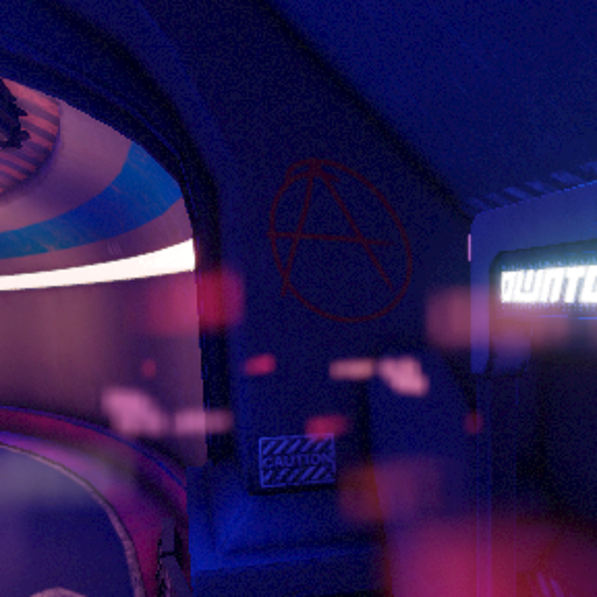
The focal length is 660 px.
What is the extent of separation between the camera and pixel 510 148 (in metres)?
6.17

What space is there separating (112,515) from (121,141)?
39.9ft

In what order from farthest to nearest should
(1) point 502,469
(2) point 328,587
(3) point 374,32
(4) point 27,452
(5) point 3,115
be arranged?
1. (4) point 27,452
2. (5) point 3,115
3. (2) point 328,587
4. (3) point 374,32
5. (1) point 502,469

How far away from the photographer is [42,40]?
960 cm

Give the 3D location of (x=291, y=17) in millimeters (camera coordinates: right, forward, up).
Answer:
(-83, 7381, 2834)

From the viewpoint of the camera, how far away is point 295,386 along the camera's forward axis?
7.61m

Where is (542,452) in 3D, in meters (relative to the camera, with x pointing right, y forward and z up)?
(3.05, 8.17, -1.98)

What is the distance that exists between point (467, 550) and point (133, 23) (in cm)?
690

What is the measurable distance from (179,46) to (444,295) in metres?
3.98

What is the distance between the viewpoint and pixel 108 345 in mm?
28203

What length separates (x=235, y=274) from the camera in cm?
752

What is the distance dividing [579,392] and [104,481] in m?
21.1

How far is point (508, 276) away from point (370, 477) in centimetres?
449

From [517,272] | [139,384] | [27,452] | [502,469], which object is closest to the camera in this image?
[517,272]

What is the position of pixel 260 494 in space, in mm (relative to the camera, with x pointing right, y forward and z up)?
(-454, 7545, -2339)

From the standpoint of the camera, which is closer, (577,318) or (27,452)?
(577,318)

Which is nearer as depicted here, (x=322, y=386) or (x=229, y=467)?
(x=322, y=386)

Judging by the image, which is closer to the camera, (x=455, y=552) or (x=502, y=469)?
(x=502, y=469)

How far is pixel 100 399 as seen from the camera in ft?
96.5

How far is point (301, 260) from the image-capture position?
762cm

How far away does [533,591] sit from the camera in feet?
24.6

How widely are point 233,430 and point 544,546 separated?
4.30 metres

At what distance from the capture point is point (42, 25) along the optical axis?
9600mm
